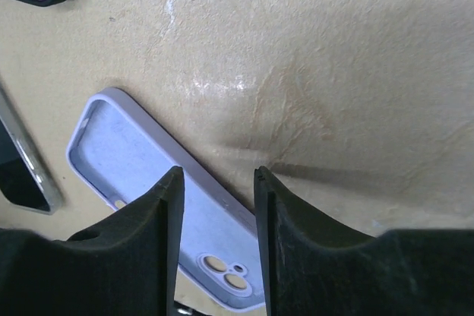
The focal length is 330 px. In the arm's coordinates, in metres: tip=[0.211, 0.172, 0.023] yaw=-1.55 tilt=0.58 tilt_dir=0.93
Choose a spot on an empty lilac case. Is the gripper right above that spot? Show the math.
Empty lilac case: at (131, 152)
Where the gripper would land: (232, 156)
Error right in the picture ≈ -0.062 m
Error up in the picture ≈ -0.014 m
Picture right, in the arm's axes = (cos(yaw), sin(yaw)) = (cos(-1.55), sin(-1.55)) = (0.021, -1.000)
Picture up, in the arm's axes = (-sin(yaw), cos(yaw)) = (1.000, 0.021)
Move = error right × picture right + error up × picture up = -0.062 × (0.021, -1.000) + (-0.014) × (1.000, 0.021) = (-0.015, 0.062) m
Target = tip + move = (0.211, 0.172) + (-0.015, 0.062) = (0.196, 0.234) m
Length of the move = √((-0.015)² + 0.062²) = 0.064 m
Lined up (within 0.02 m)? 0.064 ≥ 0.02, so no
